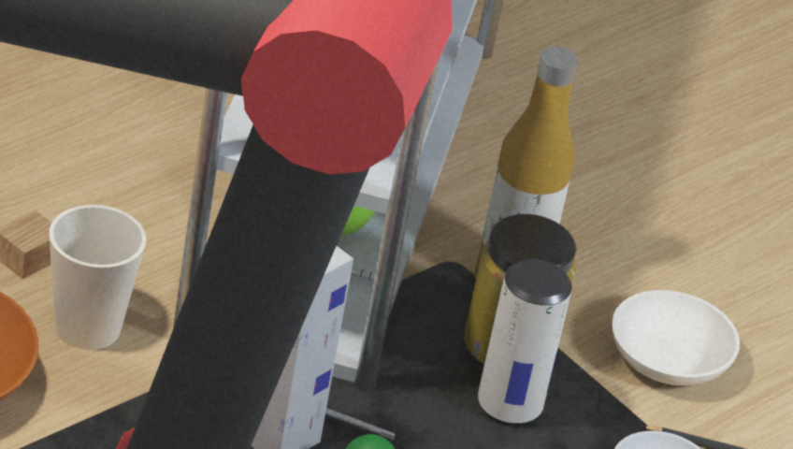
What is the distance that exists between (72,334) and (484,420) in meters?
0.333

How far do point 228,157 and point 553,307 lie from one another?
27.4cm

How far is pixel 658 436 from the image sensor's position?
2.405 m

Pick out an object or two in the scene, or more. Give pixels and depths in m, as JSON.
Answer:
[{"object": "cup", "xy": [93, 272], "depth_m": 2.347}, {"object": "block", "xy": [25, 244], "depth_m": 2.455}]

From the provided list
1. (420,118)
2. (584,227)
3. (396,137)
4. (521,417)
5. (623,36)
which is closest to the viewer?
(396,137)

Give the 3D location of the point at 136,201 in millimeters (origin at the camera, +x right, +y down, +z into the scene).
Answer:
(-219, -19, 2563)

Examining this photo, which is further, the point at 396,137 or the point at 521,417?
the point at 521,417

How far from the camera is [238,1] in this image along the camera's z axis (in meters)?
1.830

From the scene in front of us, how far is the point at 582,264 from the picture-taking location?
2.586 metres

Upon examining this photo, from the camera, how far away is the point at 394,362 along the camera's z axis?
245.3 centimetres

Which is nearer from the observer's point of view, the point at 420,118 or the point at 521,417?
the point at 420,118

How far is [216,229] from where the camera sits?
1.941 metres

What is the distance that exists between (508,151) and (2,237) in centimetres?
41.5

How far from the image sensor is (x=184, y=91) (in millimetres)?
2691

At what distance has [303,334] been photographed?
2.256 meters

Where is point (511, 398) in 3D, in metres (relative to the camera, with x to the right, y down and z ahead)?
(0.091, 0.137, 2.395)

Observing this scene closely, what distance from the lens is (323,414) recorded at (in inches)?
92.38

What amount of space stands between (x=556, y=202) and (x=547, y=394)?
0.515ft
